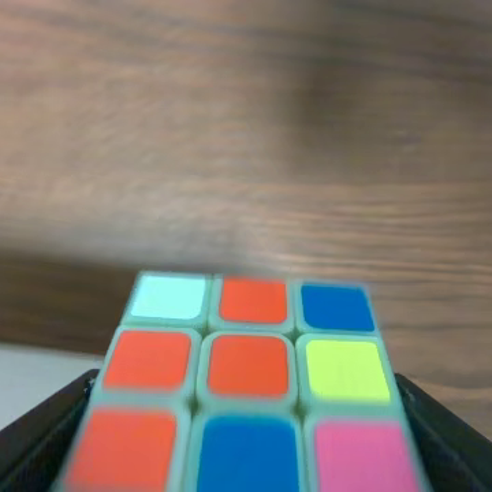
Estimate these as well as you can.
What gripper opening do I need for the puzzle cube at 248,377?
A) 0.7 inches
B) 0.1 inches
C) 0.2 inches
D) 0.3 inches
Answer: A
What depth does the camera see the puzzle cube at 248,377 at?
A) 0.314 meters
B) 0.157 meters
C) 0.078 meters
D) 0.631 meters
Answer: C
